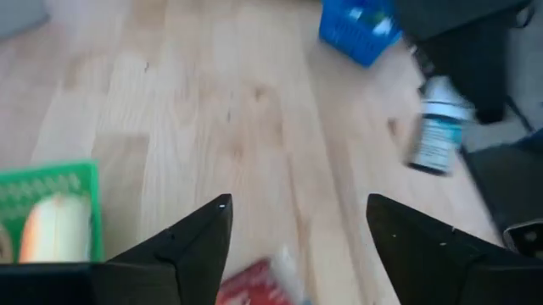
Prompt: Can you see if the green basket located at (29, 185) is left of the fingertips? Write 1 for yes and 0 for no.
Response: 1

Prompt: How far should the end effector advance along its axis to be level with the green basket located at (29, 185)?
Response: ~2.7in

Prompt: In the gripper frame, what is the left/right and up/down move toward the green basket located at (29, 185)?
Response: left: 6.9in, then down: 1.0in

